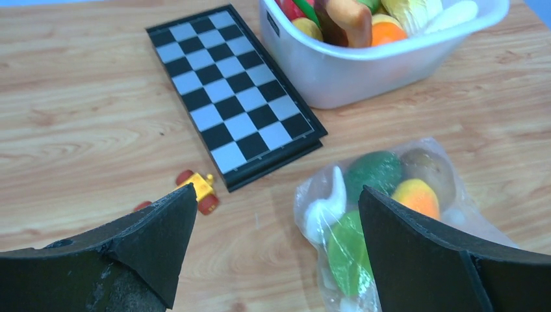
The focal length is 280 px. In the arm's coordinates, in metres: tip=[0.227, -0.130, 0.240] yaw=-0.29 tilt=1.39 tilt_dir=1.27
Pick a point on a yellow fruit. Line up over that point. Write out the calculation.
Yellow fruit: pixel (308, 25)
Where the gripper would land: (269, 261)
Gap right in the image: about 0.044 m
Gap up in the image: about 0.284 m
Image right, in the arm's axes = (cos(yaw), sin(yaw)) = (cos(-0.29), sin(-0.29)) = (0.958, -0.286)
Image up, in the arm's axes = (-sin(yaw), cos(yaw)) = (0.286, 0.958)
Move = gap right * image right + gap up * image up = 0.044 * (0.958, -0.286) + 0.284 * (0.286, 0.958) = (0.123, 0.259) m
Target = tip + move = (0.227, -0.130) + (0.123, 0.259) = (0.350, 0.129) m
Distance to move = sqrt(0.123^2 + 0.259^2) = 0.287 m
Lined up already (within 0.02 m)? 0.287 >= 0.02, so no
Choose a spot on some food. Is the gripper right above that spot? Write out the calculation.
Food: pixel (373, 171)
Where the gripper would land: (269, 261)
Gap right in the image: about 0.126 m
Gap up in the image: about 0.099 m
Image right, in the arm's axes = (cos(yaw), sin(yaw)) = (cos(-0.29), sin(-0.29)) = (0.958, -0.286)
Image up, in the arm's axes = (-sin(yaw), cos(yaw)) = (0.286, 0.958)
Move = gap right * image right + gap up * image up = 0.126 * (0.958, -0.286) + 0.099 * (0.286, 0.958) = (0.149, 0.059) m
Target = tip + move = (0.227, -0.130) + (0.149, 0.059) = (0.376, -0.071) m
Distance to move = sqrt(0.149^2 + 0.059^2) = 0.160 m
Lined up (within 0.02 m)? 0.160 >= 0.02, so no
